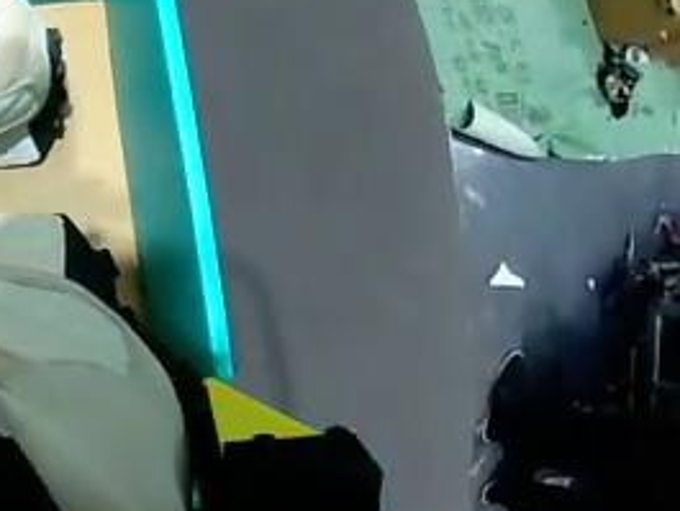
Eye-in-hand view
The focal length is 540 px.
Which one is farther, camera-wise: the spot at pixel (465, 373) or the spot at pixel (50, 150)?
Answer: the spot at pixel (465, 373)
What's the camera's distance to the spot at pixel (434, 232) (cm)?
Answer: 46.4 centimetres
Find the distance between the spot at pixel (296, 381) and the camera. In cm, please.
Answer: 39.7 centimetres
is the spot at pixel (29, 175) nearer to camera compared to the spot at pixel (337, 183)
Answer: yes
Along the viewing direction, how far away is the spot at pixel (26, 119) (cm)?
Answer: 24.7 centimetres
